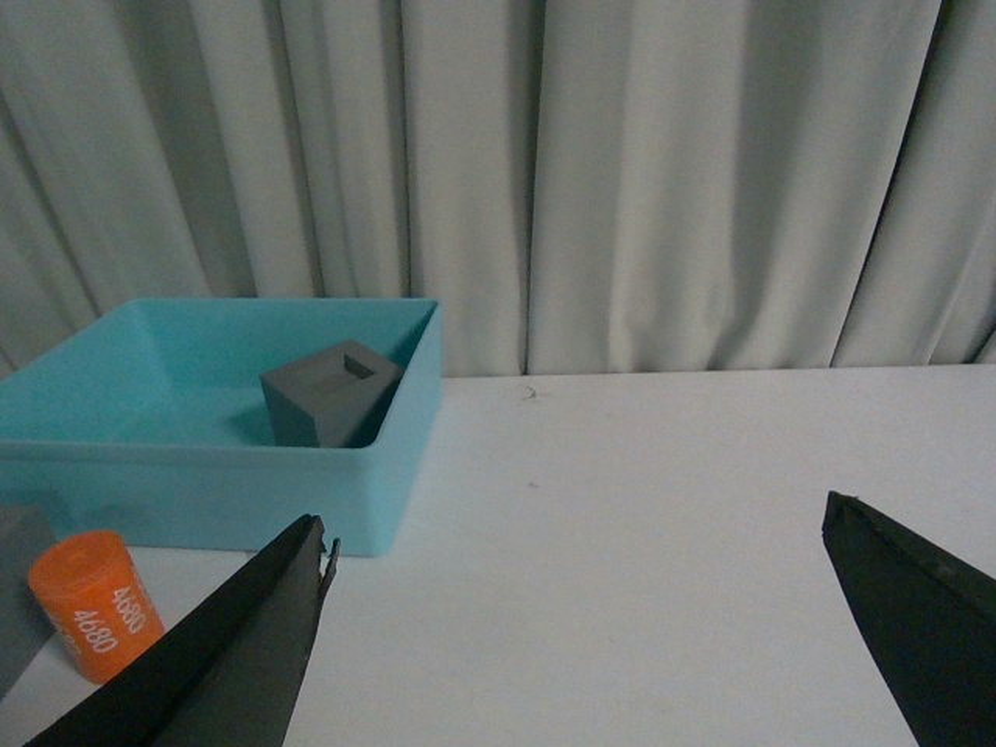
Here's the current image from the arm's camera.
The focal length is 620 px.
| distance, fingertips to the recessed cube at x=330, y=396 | 404 millimeters |
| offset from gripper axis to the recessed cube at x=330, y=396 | left 139 millimeters, down 181 millimeters |
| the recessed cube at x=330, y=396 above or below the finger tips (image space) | above |
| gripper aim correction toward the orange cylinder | left 231 millimeters, down 189 millimeters |
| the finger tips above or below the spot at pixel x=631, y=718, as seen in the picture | above |
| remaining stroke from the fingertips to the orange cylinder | 154 millimeters |
